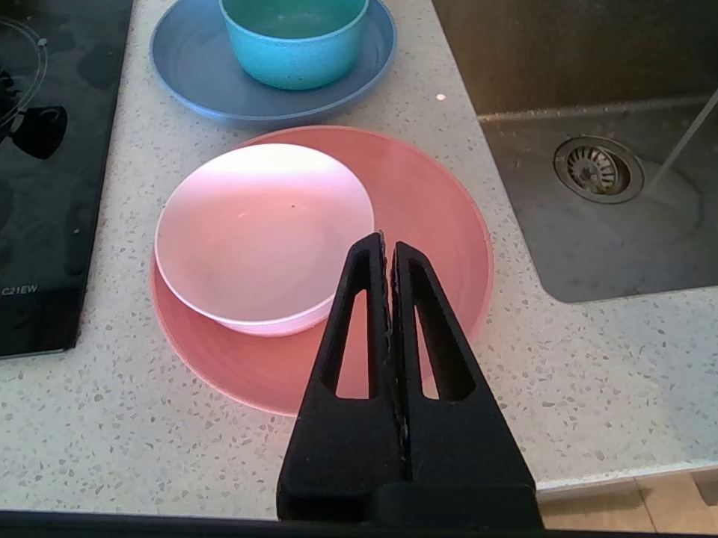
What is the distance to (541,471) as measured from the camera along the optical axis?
255 mm

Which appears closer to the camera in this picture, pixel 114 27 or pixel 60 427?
pixel 60 427

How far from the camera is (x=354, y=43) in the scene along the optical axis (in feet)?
1.220

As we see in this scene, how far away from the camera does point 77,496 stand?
24.2 cm

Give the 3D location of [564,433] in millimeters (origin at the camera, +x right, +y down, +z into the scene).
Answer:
(111, 89, 266)

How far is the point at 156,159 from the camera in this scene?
1.162 ft

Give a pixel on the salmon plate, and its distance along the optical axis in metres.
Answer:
[438, 202], 0.323 metres

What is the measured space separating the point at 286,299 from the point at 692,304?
0.821ft

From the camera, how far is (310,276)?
0.288m

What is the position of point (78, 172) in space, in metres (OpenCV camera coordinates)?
(-0.204, -0.071, 0.345)

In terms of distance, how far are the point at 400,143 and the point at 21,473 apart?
0.300 m

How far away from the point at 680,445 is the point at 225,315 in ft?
0.831

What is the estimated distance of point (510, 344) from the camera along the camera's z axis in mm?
293

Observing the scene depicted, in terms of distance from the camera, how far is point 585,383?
28.1 cm

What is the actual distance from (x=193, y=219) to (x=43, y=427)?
14.3cm

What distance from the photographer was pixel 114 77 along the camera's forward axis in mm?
398

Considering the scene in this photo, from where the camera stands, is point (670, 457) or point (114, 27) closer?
point (670, 457)

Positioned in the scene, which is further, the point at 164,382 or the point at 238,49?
the point at 238,49
